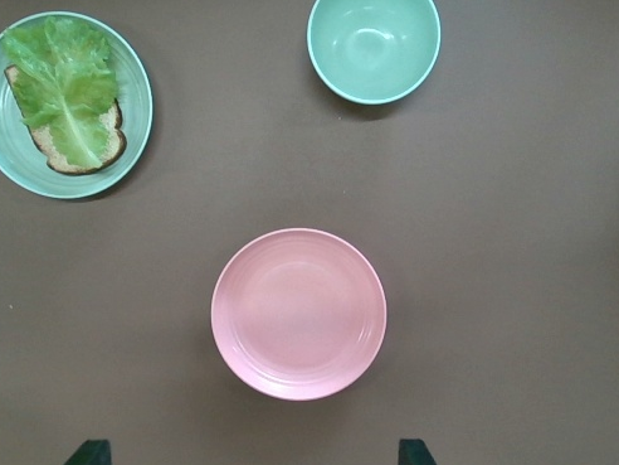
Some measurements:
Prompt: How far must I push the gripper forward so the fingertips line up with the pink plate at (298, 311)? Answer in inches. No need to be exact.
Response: 16 inches.

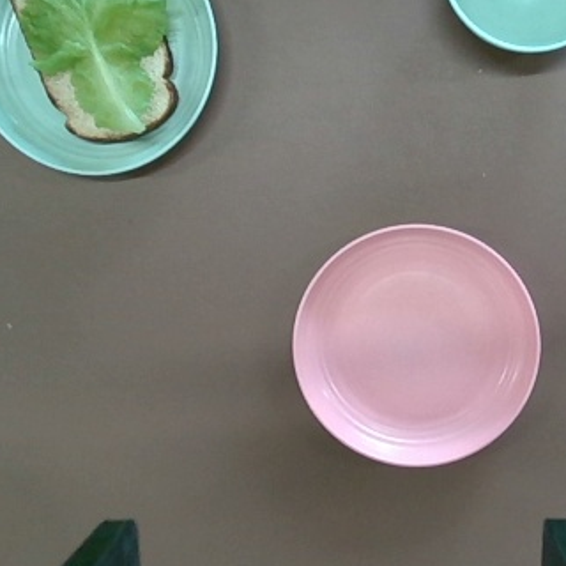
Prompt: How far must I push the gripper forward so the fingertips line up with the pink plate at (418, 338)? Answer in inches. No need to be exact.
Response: 16 inches.

